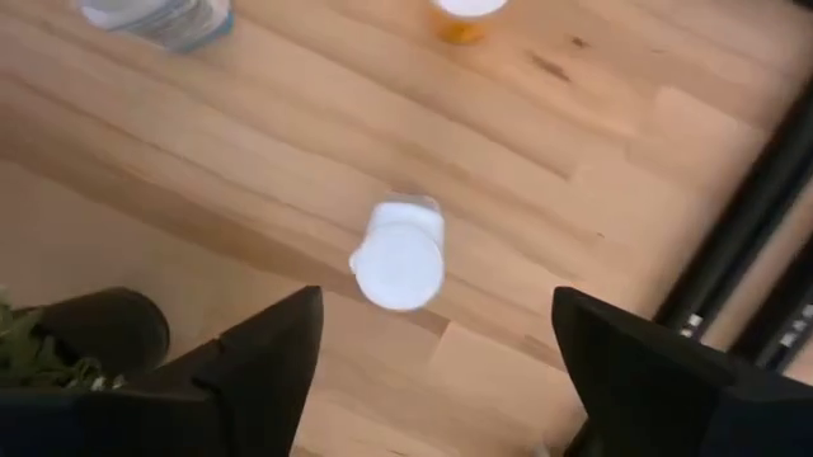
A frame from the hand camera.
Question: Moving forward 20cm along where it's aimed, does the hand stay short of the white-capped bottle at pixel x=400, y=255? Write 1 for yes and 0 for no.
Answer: 0

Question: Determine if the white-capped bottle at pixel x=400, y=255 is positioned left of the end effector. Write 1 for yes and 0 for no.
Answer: 1

